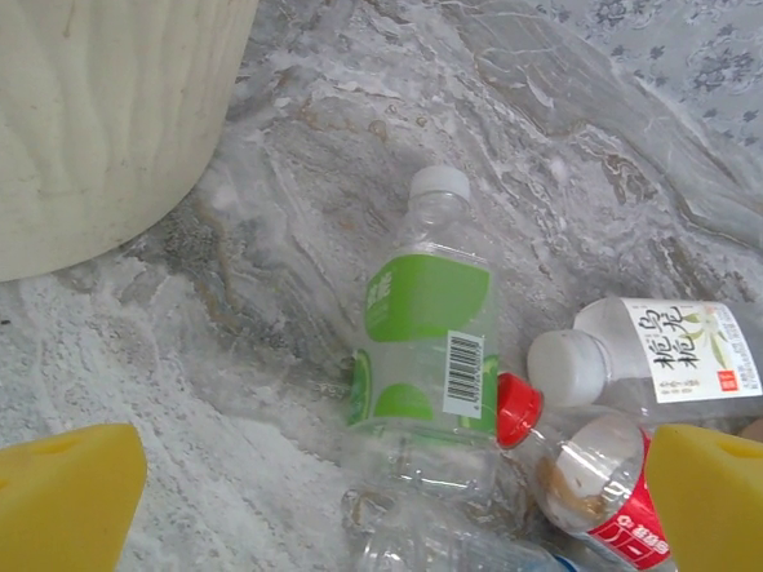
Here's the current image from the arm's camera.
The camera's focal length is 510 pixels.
Relative to the green-labelled bottle at (425, 328), the bin at (84, 107) in camera depth is closer.
If the bin at (84, 107) were picked up and set down at the green-labelled bottle at (425, 328), it would have traveled across the image to the right.
In image terms, the vertical direction the green-labelled bottle at (425, 328) must move to reach the bin at (84, 107) is up.
